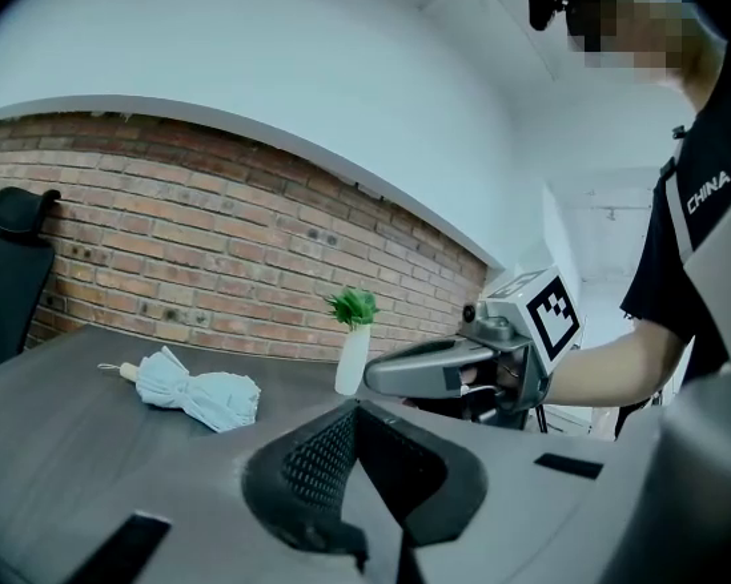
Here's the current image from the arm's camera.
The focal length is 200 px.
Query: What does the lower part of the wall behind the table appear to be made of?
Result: Reddish-brown brick
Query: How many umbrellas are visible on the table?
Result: There is one umbrella on the table.
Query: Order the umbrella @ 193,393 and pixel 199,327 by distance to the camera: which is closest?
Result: The umbrella @ 193,393.
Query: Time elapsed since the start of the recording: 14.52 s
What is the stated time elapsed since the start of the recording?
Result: The stated elapsed time is 14.52 s.
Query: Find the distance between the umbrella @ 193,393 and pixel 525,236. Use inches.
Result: 63.7 in.
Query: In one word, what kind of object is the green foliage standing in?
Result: Vase
